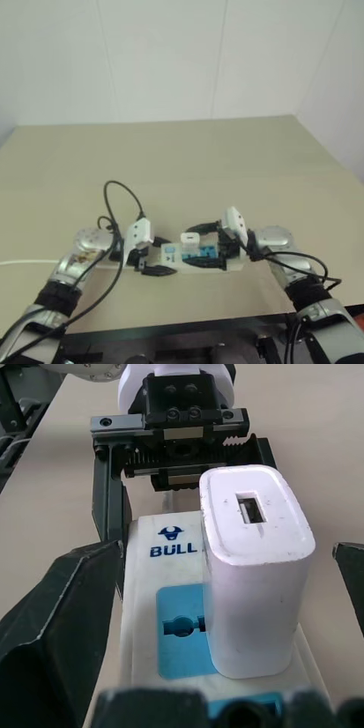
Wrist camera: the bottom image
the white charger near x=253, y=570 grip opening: 1.0 inches
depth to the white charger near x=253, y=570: 3.2 inches
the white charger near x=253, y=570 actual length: 2.4 inches
